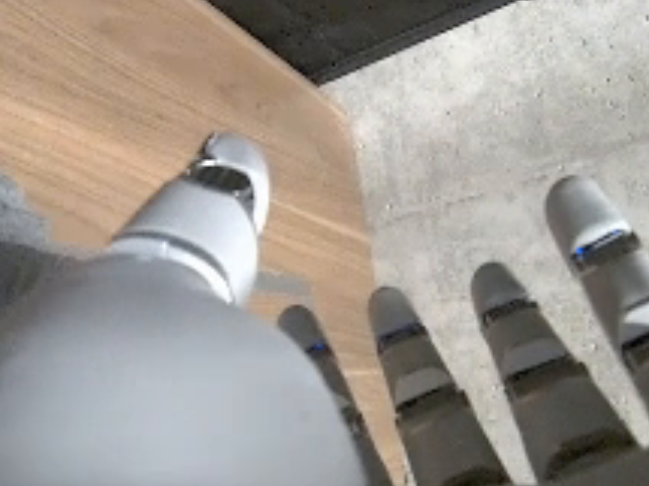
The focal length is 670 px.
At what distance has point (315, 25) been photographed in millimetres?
750

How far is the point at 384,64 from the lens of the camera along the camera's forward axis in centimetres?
94.4

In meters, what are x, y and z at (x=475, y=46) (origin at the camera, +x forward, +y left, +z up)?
(0.906, -0.189, 0.224)

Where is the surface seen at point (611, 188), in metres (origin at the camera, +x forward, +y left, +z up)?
(0.834, -0.338, 0.054)

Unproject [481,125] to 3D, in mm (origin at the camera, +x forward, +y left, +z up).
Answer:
(891, -196, 132)

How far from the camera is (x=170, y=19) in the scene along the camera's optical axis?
0.587 meters

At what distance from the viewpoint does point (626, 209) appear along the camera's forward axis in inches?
32.49

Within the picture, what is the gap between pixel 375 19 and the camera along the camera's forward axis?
77.0 centimetres

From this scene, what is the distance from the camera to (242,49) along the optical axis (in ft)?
2.303

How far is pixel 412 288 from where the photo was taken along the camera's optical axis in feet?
2.949

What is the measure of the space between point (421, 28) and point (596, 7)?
0.219 meters

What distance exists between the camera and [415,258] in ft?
2.955

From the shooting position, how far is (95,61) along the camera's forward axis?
484mm
